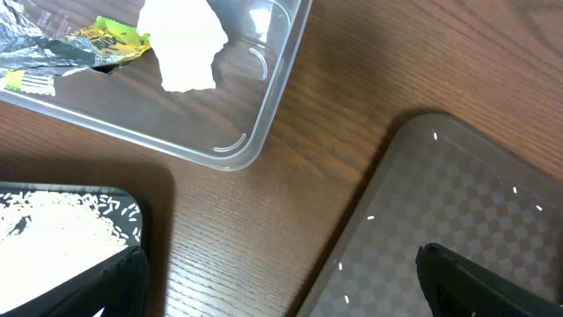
Estimate depth: the spot at pixel (532, 266). [m] 0.271 m
depth from camera for the spot at pixel (134, 239)
[m] 0.235 m
Estimate the camera's range to the spot at pixel (223, 109). [m] 0.258 m
I'd like the distance from the camera to the spot at pixel (409, 77). [m] 0.280 m
Guess how far the spot at pixel (307, 15) is from the lens. [m] 0.275 m
In this picture, how far from the camera is the spot at pixel (293, 88)? [m] 0.267 m
